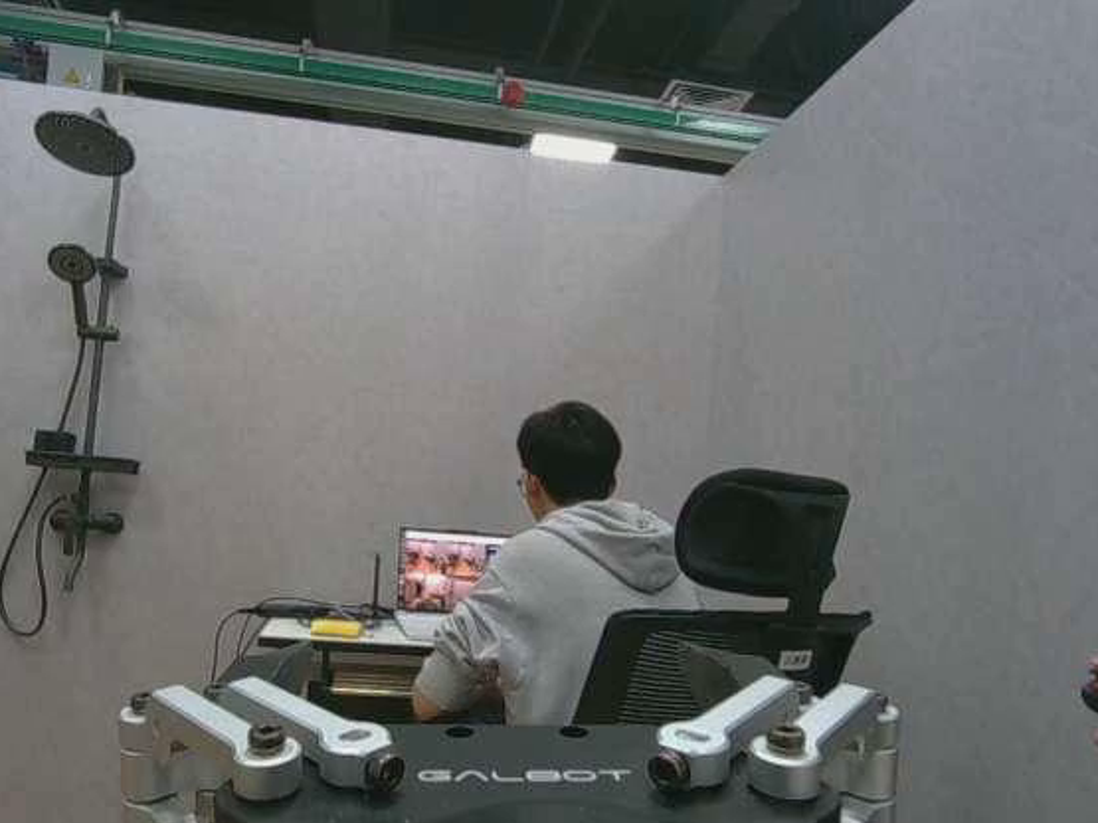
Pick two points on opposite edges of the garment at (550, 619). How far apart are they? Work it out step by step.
True size ≈ 48.2 cm
Edge pixels: (448, 711), (662, 520)
Apparent size = √((662 - 448)² + (711 - 520)²) = 287 px
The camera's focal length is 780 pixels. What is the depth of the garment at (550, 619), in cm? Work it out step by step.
Depth = focal length × true size / apparent size = 780 × 48.2 / 287 = 131.0 cm
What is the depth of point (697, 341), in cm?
238.6
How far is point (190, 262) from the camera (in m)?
2.203
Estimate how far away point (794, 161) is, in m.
2.011
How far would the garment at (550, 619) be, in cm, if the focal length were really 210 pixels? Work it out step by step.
Depth = focal length × true size / apparent size = 210 × 48.2 / 287 = 35.3 cm
